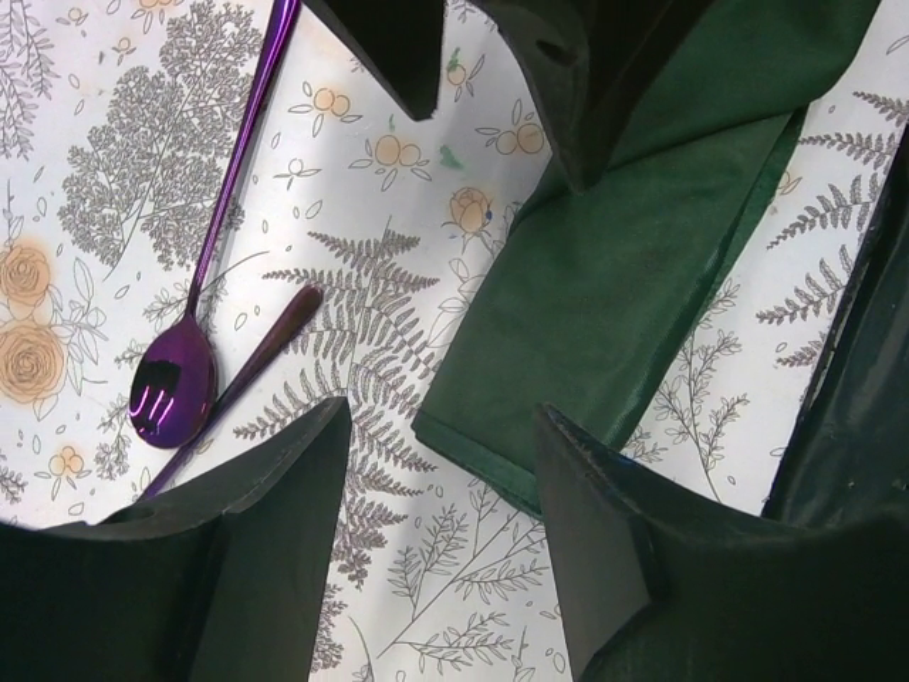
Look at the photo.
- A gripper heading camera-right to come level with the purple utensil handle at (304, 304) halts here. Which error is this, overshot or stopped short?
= overshot
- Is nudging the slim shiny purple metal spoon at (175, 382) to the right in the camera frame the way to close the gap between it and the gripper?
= yes
